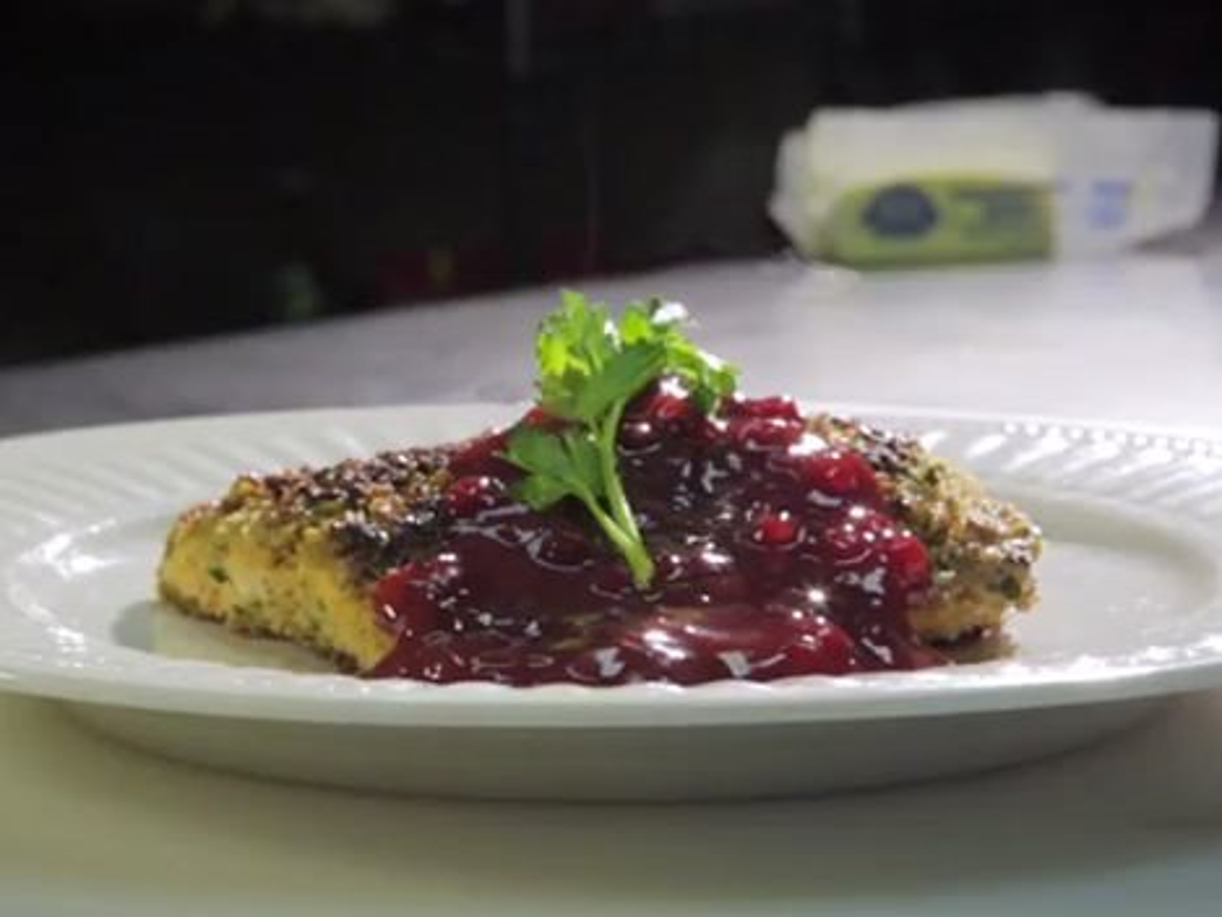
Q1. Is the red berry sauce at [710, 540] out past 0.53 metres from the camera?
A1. Yes

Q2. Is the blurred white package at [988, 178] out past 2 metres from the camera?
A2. No

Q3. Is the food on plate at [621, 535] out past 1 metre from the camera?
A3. No

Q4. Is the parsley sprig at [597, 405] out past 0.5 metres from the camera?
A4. Yes

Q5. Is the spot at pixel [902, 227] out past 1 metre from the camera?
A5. Yes

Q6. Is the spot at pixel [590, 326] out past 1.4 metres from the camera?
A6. No

